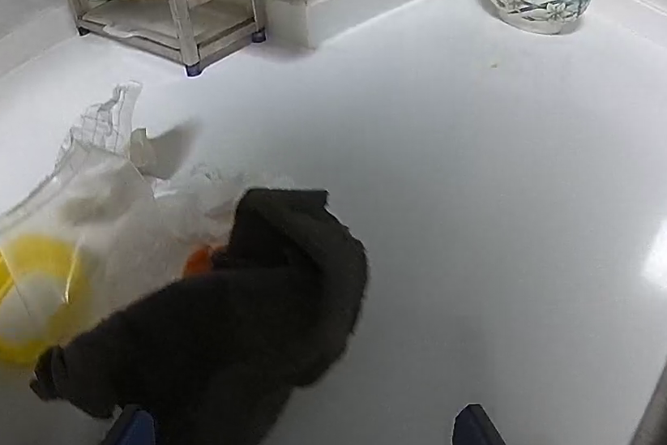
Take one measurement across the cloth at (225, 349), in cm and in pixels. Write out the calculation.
Actual span ≈ 5.7 cm
Edge pixels: (172, 282), (279, 416)
Span in pixels = √((279 - 172)² + (416 - 282)²) = 171 px
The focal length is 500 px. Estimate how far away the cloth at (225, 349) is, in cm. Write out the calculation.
Distance = focal length · actual span / span in pixels = 500 · 5.7 / 171 = 16.7 cm
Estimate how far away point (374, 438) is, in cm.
18.7
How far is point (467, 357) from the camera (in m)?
0.204
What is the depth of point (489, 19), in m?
0.399
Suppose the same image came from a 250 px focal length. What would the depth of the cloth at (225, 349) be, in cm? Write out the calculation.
Distance = focal length · actual span / span in pixels = 250 · 5.7 / 171 = 8.3 cm
